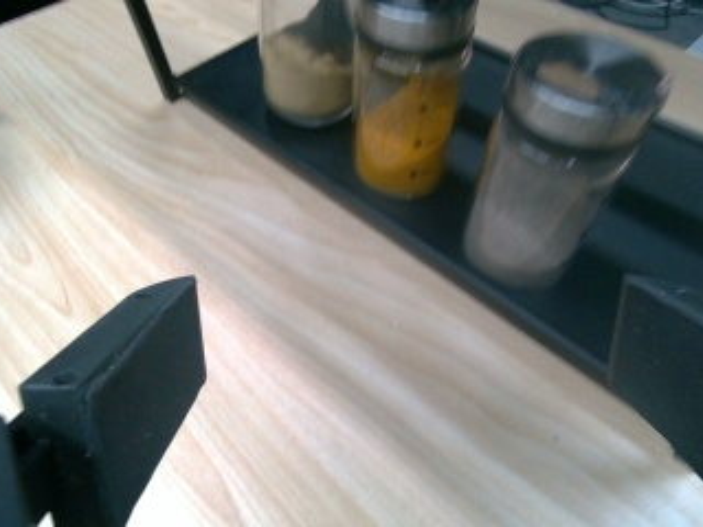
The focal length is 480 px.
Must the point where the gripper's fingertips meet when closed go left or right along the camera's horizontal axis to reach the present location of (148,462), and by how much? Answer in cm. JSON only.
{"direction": "left", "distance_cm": 4.1}

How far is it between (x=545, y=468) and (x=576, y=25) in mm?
397

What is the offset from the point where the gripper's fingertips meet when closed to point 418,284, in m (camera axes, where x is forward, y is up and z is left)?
(0.142, -0.004, -0.025)

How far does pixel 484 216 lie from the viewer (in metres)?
0.222

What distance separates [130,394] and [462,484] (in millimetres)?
158

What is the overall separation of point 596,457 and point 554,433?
1.8 cm

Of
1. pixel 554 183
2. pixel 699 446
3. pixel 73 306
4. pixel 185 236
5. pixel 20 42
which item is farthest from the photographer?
pixel 20 42

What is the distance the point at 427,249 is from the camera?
0.256 m

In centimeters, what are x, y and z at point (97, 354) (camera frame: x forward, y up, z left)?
(6.5, -1.2, 3.4)

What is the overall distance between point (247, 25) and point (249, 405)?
13.79 inches

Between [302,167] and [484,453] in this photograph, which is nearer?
[484,453]

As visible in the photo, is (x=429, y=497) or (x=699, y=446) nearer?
(x=699, y=446)

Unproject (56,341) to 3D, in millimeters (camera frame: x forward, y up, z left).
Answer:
(240, -39, 147)

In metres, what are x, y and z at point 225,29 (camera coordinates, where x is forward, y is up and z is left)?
(0.420, 0.206, 0.111)

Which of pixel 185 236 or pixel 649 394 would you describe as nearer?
pixel 649 394

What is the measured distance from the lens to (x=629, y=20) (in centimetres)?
173.4

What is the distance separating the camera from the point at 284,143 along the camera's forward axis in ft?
1.015

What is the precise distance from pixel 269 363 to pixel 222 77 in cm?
23.2

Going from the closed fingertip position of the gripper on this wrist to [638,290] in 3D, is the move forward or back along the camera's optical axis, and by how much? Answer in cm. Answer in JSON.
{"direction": "back", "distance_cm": 2.7}

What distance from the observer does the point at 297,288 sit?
25.5cm

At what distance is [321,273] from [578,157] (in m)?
0.140

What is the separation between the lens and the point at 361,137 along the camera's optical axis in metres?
0.265

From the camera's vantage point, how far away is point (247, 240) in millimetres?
276

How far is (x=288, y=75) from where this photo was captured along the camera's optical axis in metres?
0.288

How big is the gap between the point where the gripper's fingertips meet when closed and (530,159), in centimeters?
10.1

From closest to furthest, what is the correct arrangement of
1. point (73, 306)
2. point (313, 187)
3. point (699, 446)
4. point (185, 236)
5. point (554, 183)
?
point (699, 446), point (554, 183), point (73, 306), point (185, 236), point (313, 187)

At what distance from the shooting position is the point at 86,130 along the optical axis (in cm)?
34.0
